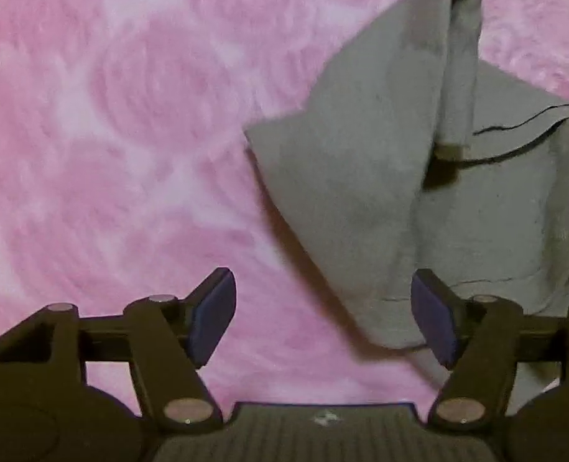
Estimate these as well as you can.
**Question:** How far away from the viewer does point x=36, y=226 sit in mm? Answer in a sentence.
**Answer:** Measured from the camera, point x=36, y=226 is 337 mm away.

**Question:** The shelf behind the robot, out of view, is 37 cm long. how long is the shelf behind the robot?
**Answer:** The shelf behind the robot is 37 cm long.

**Question:** For this image, determine the depth of point x=148, y=102. Give it in mm. Answer in a sentence.
**Answer:** By my estimate, point x=148, y=102 is 379 mm from the camera.

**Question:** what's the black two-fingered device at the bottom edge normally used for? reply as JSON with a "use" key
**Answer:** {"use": "grasping and holding objects"}

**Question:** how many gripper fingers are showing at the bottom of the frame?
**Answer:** two

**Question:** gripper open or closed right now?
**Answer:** it's open

**Question:** Is the distance from the camera to point x=80, y=211 smaller than the distance from the camera to point x=25, y=17?
**Answer:** yep

**Question:** how far away is the pink bedspread near x=58, y=120 from the camera in this shot
Give it in mm. Answer in a sentence.
**Answer:** Measured from the camera, the pink bedspread near x=58, y=120 is 367 mm away.

